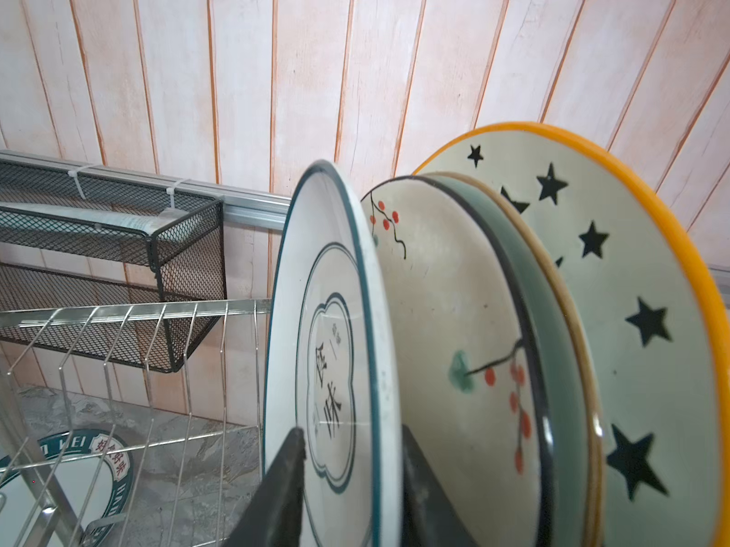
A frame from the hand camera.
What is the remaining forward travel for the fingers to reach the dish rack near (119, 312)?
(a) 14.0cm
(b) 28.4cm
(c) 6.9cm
a
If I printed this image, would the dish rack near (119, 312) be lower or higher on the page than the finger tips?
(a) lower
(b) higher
b
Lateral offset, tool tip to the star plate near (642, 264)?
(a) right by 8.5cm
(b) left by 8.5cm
a
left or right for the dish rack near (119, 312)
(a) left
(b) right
a
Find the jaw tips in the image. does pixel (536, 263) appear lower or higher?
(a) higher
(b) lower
a
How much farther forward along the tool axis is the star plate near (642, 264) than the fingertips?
1.9cm.
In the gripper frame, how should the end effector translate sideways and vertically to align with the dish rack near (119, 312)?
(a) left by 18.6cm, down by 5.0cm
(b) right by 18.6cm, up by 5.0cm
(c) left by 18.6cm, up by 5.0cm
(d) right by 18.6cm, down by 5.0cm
a
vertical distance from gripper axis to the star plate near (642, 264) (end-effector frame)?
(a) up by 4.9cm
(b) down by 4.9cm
a
